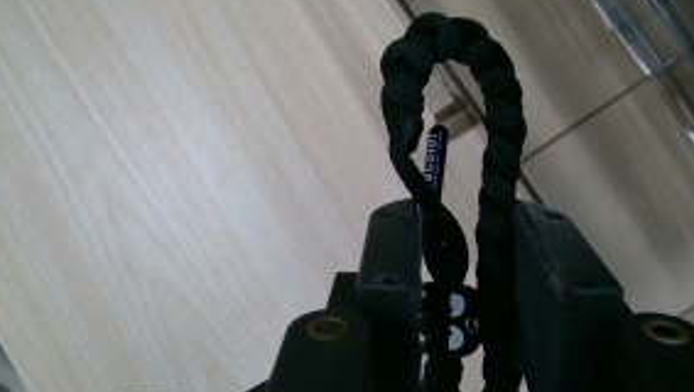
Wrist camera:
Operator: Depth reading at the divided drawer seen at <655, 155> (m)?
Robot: 0.202 meters
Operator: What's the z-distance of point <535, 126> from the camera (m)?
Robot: 0.211 meters
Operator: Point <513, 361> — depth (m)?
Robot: 0.078 meters
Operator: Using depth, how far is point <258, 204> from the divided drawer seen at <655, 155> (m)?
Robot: 0.163 meters
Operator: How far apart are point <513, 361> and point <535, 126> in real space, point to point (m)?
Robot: 0.152 meters
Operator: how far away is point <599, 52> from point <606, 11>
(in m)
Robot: 0.018 meters
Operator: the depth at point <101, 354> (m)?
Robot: 0.229 meters
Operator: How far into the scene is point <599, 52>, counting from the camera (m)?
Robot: 0.209 meters
